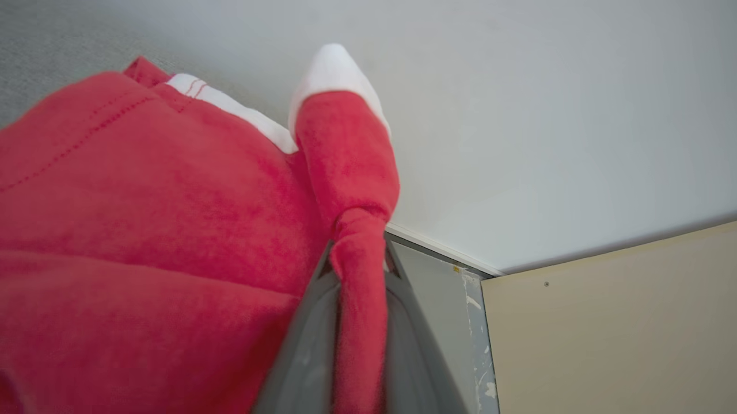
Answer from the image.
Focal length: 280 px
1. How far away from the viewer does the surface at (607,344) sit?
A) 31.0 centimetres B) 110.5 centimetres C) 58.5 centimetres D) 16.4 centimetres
C) 58.5 centimetres
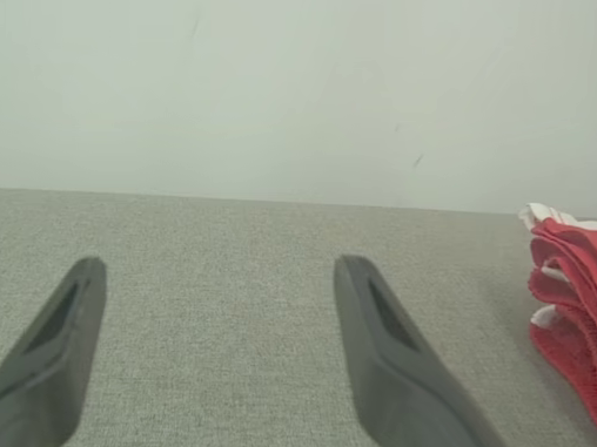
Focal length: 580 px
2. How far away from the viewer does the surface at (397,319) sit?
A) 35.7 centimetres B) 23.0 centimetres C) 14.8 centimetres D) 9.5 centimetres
D) 9.5 centimetres
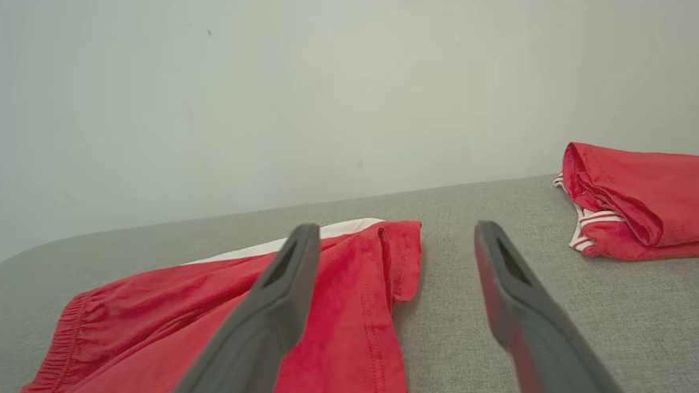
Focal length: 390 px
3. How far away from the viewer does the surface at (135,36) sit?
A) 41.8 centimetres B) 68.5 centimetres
B) 68.5 centimetres
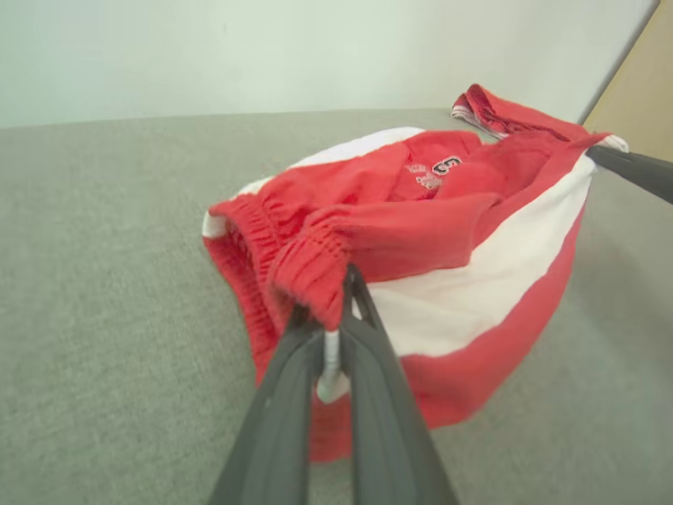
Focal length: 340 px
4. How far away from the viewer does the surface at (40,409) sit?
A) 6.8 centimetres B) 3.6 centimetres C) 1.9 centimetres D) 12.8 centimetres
D) 12.8 centimetres
